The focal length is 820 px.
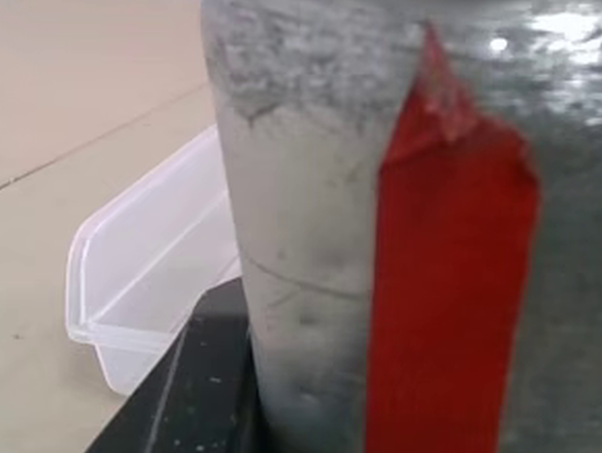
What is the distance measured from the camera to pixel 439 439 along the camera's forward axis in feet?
0.190

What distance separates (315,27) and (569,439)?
3.5cm

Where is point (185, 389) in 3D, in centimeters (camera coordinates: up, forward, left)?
(-1.4, 6.9, 1.0)

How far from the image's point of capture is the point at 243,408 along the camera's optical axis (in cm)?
6.7

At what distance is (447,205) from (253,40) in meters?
0.018

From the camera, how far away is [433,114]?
0.054 metres

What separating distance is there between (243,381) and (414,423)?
0.69 inches

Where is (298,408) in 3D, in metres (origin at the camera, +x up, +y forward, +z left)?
(-0.014, 0.065, 0.000)

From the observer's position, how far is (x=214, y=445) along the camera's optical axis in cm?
6.3

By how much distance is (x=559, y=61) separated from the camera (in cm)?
5.2

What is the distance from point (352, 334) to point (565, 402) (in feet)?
0.052

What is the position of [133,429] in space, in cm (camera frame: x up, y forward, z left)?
(-1.7, 6.7, 1.3)

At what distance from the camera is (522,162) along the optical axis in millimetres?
53

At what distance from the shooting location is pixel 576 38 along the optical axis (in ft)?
0.172

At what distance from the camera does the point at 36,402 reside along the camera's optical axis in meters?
0.226

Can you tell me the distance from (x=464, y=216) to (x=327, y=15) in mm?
17

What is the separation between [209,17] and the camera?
0.063 metres
